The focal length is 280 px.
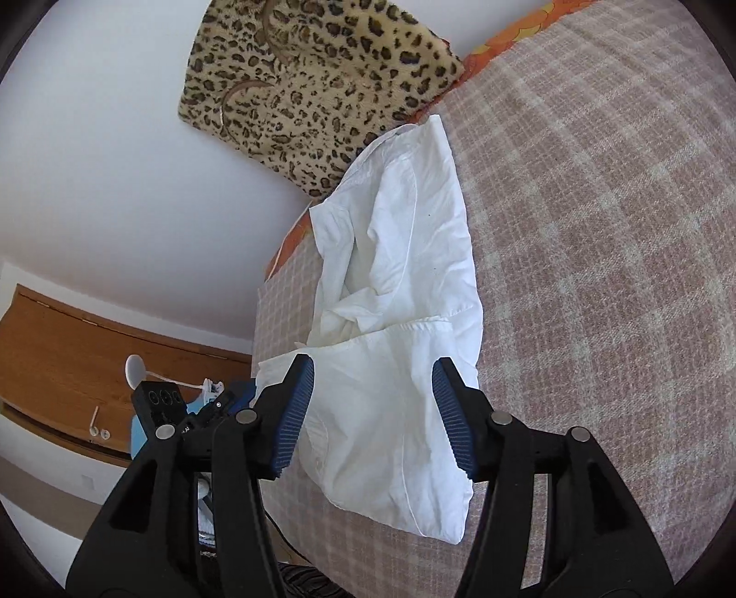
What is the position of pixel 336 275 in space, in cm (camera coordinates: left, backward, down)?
(4.1, -34.5, -2.3)

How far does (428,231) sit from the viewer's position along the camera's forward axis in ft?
0.78

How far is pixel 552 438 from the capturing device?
7.6 centimetres

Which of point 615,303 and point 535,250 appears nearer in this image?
point 615,303

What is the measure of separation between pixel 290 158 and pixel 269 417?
461mm

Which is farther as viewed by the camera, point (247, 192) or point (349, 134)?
point (247, 192)

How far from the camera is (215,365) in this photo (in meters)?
1.64

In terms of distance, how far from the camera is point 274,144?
40.9 cm

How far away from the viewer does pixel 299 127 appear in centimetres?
37.5

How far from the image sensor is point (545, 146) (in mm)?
174

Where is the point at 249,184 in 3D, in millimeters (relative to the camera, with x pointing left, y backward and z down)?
(271, -569, -248)

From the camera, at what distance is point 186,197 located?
1.900ft

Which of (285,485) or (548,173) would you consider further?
(285,485)

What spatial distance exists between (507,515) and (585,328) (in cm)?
13.6

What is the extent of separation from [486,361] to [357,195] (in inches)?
10.80

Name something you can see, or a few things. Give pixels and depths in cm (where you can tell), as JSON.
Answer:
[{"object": "wooden door", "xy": [69, 349]}, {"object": "shirt", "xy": [405, 285], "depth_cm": 22.8}, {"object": "white lamp", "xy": [136, 368], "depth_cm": 56.2}]

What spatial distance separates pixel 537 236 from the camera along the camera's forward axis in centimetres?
17.4

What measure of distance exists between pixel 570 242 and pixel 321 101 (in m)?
0.36
